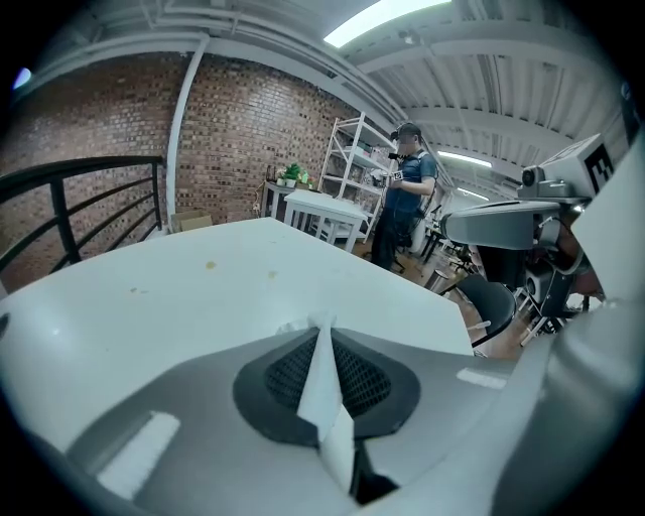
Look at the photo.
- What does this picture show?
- A wide-angle view from a gripper over a white table in an indoor workspace, with a person standing in the background near some shelves.
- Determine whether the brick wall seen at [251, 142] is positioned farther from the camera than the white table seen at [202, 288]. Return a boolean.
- true
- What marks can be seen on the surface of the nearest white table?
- It has a few small yellowish-brown spots.
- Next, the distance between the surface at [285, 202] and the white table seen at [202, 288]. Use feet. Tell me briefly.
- Around 7.5 ft.
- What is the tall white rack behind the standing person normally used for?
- It is normally used for storing things on its shelves.
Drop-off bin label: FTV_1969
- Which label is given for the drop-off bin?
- The drop-off bin label is FTV_1969.
